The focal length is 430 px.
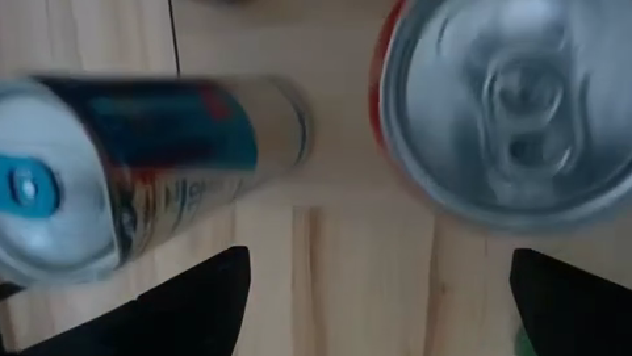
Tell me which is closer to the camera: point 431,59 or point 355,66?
point 431,59

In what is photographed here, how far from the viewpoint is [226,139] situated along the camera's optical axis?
14.5cm

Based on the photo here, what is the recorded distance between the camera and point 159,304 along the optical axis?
7.3 centimetres

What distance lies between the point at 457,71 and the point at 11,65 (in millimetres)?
370

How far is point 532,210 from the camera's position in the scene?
7.8 centimetres

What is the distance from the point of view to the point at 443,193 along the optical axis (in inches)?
3.29

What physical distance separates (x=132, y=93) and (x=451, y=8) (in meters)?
0.086

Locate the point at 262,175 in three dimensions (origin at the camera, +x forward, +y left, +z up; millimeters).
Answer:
(172, 21, 1)

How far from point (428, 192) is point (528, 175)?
0.063ft

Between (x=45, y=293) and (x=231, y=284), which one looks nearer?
(x=231, y=284)

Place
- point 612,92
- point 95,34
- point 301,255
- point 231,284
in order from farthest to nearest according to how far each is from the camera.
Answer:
point 95,34 → point 301,255 → point 231,284 → point 612,92

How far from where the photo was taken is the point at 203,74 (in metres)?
0.236

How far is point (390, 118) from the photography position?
86 mm

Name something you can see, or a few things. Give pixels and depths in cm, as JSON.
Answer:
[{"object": "slim blue can", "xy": [93, 153], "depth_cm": 9.9}, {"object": "orange can", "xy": [540, 87], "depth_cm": 7.6}]

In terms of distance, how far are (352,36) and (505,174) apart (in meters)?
0.143

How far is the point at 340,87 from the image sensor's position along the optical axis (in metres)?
0.211

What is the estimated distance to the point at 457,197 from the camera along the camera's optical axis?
0.271ft

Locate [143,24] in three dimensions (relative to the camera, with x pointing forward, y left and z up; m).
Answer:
(0.293, 0.113, 0.102)
